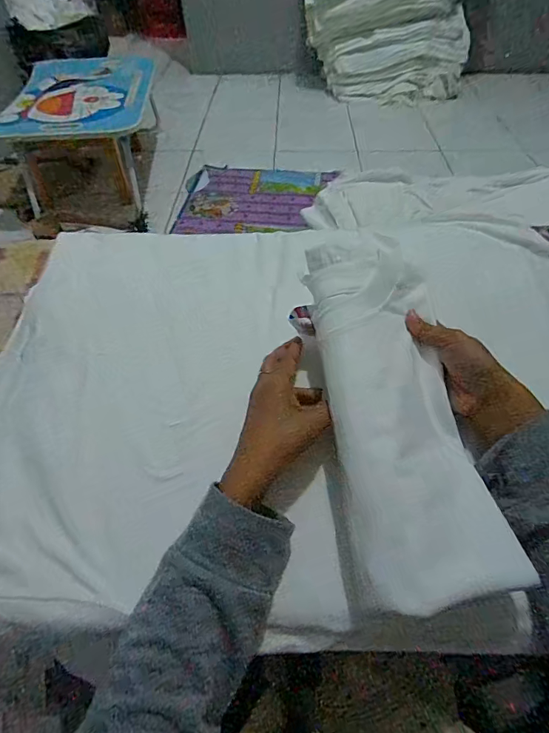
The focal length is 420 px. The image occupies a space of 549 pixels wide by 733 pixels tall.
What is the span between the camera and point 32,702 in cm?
28.5

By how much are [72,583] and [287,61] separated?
6.827 ft

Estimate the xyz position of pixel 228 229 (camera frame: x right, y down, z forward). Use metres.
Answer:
(-0.136, -0.403, 1.230)

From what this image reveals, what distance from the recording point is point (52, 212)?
4.067 ft

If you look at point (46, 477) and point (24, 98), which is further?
point (24, 98)

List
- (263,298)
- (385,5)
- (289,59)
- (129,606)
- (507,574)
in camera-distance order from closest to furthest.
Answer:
(507,574)
(129,606)
(263,298)
(385,5)
(289,59)

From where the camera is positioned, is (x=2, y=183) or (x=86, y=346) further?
(x=2, y=183)

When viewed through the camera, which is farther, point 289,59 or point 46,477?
point 289,59

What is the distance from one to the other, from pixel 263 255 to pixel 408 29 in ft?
5.57

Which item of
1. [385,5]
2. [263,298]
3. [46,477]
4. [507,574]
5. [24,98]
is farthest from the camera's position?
[385,5]

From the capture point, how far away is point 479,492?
1.118 feet

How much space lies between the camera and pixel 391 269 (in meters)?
0.42

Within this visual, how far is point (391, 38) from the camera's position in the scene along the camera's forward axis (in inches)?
65.75

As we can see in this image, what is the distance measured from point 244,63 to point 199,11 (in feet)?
0.91

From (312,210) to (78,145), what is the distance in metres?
0.71

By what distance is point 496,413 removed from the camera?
0.36 metres

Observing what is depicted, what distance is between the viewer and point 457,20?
62.09 inches

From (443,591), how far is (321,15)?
2089 millimetres

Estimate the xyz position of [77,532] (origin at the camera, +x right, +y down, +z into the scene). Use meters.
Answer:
(-0.171, 0.144, 0.363)

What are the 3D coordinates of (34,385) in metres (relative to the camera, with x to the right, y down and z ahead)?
(-0.244, 0.019, 0.424)

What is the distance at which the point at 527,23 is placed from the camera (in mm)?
1317

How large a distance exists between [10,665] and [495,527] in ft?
1.21

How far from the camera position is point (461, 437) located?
15.00 inches
